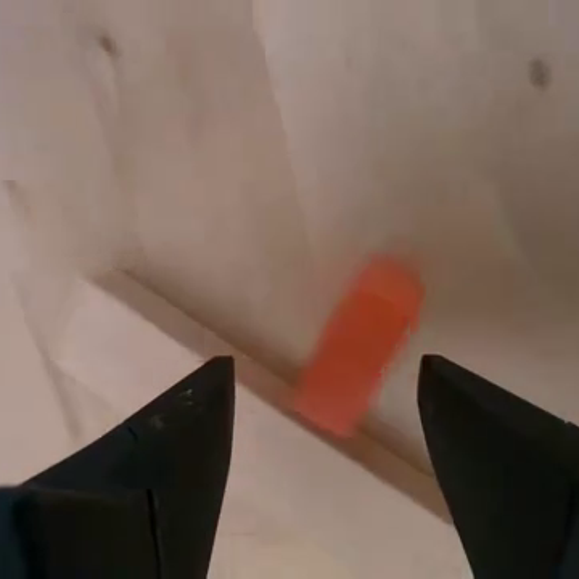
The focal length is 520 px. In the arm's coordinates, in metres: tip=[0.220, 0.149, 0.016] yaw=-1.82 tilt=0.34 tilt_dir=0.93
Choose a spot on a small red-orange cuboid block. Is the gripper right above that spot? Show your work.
Small red-orange cuboid block: pixel (361, 344)
Where the gripper would land: (351, 357)
Error right in the picture ≈ 0.001 m
Error up in the picture ≈ 0.003 m
Picture right, in the arm's axes = (cos(yaw), sin(yaw)) = (cos(-1.82), sin(-1.82)) = (-0.247, -0.969)
Picture up, in the arm's axes = (-sin(yaw), cos(yaw)) = (0.969, -0.247)
Move = error right × picture right + error up × picture up = 0.001 × (-0.247, -0.969) + 0.003 × (0.969, -0.247) = (0.003, -0.002) m
New position = tip + move = (0.220, 0.149) + (0.003, -0.002) = (0.223, 0.147) m
Length of the move = √(0.003² + (-0.002)²) = 0.004 m
Lined up (within 0.02 m)? 0.004 < 0.02, so yes
